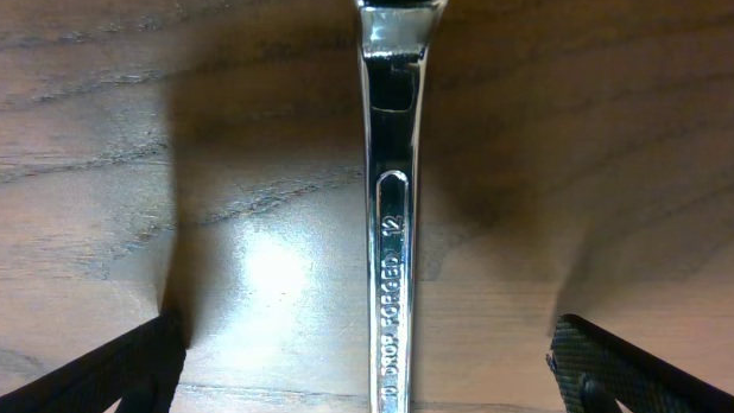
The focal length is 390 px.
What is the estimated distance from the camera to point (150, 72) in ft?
0.22

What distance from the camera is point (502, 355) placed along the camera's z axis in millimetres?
104

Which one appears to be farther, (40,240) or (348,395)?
(348,395)

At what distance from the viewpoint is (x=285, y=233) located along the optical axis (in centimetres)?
8.3

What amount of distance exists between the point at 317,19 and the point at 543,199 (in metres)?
0.06

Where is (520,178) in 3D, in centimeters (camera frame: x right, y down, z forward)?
(3.2, -0.6, 8.0)

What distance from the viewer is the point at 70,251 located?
3.28 inches

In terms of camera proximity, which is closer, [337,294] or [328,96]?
[328,96]

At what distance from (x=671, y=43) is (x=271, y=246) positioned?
0.09 m

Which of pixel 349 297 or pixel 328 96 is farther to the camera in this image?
pixel 349 297

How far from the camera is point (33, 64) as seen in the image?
0.216 ft

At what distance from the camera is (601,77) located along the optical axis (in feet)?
0.23

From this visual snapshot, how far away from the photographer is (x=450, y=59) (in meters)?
0.07

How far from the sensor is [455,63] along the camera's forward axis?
6.9 centimetres

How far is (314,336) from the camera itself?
9.8 centimetres

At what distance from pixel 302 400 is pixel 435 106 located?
0.09 m

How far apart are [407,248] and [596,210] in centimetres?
4.2

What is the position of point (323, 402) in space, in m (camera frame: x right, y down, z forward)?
(-0.012, 0.056, 0.110)

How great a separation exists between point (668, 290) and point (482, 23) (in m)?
0.08

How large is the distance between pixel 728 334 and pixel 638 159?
0.07 metres

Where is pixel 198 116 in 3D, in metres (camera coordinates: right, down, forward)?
(-0.031, -0.017, 0.071)
